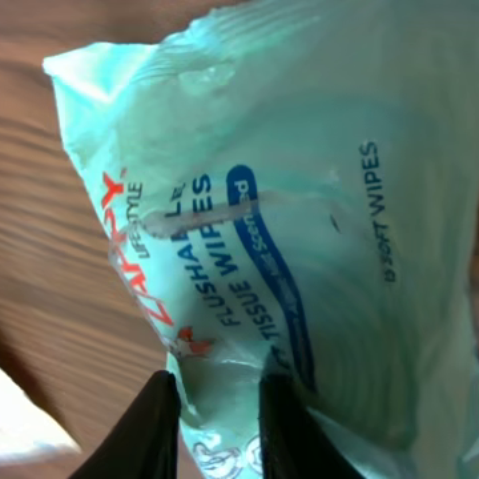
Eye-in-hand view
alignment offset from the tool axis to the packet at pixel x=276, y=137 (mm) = right: 8, up: 55
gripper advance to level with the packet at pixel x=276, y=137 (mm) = 8
